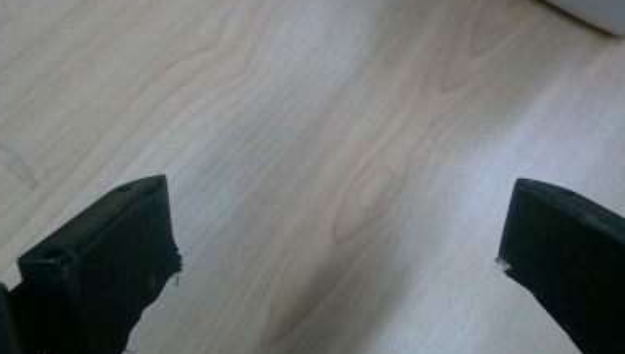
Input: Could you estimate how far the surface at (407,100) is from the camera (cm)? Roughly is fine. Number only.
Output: 19
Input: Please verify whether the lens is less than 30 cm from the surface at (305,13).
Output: Yes.
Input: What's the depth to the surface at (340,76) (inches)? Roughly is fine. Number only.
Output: 8
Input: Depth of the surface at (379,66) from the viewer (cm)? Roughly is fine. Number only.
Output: 19
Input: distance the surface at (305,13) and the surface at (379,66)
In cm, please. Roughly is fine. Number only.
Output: 5
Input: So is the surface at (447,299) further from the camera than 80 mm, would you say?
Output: Yes.
